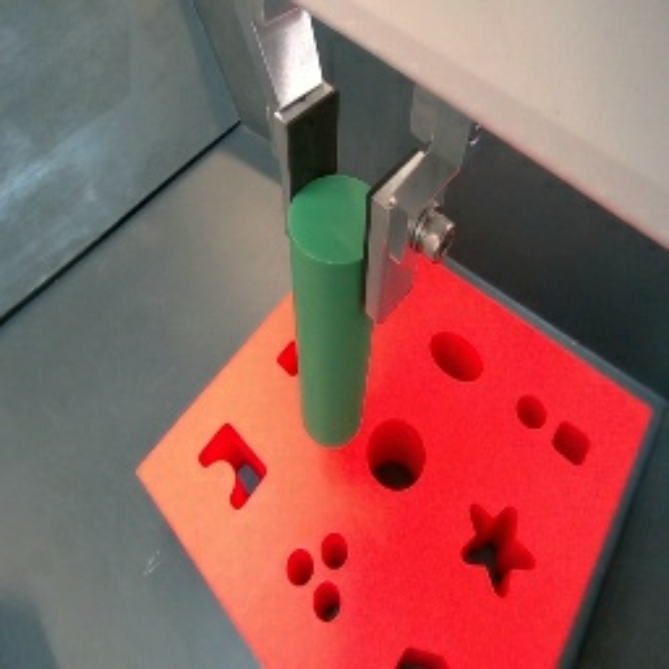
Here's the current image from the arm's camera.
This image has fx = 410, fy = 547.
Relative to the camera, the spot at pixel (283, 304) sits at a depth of 0.31 m.
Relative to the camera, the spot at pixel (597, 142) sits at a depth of 0.06 m.
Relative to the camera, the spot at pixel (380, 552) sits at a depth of 0.22 m.
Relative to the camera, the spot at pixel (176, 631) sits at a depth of 0.26 m.
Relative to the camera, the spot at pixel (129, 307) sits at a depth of 0.39 m.
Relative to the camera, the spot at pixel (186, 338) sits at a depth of 0.37 m.
